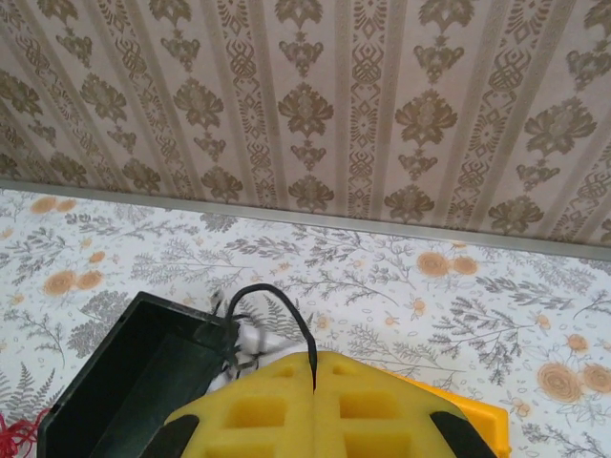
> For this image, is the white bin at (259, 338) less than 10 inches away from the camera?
no
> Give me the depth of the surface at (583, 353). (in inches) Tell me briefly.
15.6 inches or so.
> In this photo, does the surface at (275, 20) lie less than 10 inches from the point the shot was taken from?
no
